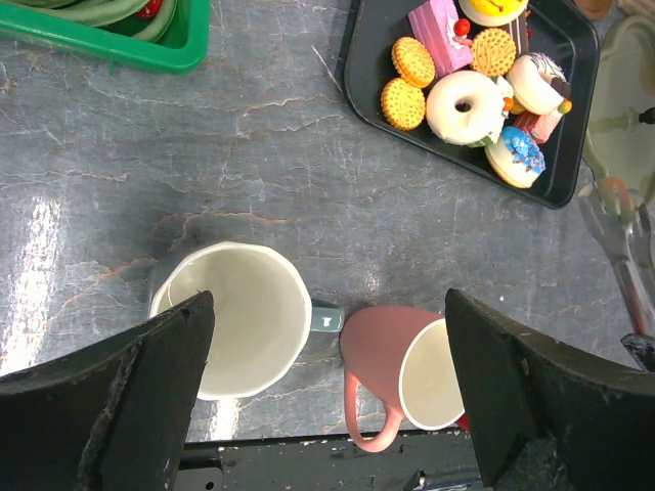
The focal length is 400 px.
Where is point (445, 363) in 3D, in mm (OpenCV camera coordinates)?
(93, 97, 330)

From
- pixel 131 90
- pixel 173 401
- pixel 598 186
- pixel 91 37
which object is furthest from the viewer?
pixel 598 186

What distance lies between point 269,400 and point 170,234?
0.522 feet

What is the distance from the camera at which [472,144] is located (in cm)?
41.6

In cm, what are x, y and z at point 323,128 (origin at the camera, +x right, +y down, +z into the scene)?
(-0.8, -10.2, 34.7)

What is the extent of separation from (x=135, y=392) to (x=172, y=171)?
228 mm

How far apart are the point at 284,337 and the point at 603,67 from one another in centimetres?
57.5

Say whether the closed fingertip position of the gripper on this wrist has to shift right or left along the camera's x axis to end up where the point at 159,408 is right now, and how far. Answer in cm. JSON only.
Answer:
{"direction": "left", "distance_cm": 4.3}

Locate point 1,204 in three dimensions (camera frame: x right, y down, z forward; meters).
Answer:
(-0.203, -0.026, 0.243)

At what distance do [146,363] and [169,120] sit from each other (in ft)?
0.77

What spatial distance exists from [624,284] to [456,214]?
0.38m

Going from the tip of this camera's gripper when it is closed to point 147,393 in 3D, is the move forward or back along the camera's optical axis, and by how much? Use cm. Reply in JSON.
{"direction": "back", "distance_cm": 5.3}

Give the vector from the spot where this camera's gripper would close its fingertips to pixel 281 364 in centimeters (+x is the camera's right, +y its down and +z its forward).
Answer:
(-2.6, 4.5, 7.1)

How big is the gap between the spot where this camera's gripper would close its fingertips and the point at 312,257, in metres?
0.20

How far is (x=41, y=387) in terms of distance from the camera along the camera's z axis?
64 millimetres

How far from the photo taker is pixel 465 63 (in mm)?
378

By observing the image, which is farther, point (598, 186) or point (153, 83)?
point (598, 186)

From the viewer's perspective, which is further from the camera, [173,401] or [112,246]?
[112,246]

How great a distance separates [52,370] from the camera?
0.08 m

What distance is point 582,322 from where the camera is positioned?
559mm

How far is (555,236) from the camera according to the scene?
0.52m

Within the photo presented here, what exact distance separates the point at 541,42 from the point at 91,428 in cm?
58.0

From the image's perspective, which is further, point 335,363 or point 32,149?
point 335,363

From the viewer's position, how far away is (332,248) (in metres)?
0.36

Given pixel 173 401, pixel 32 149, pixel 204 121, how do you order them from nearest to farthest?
1. pixel 173 401
2. pixel 32 149
3. pixel 204 121

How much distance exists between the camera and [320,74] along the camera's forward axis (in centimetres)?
34.2

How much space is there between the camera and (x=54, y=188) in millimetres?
255
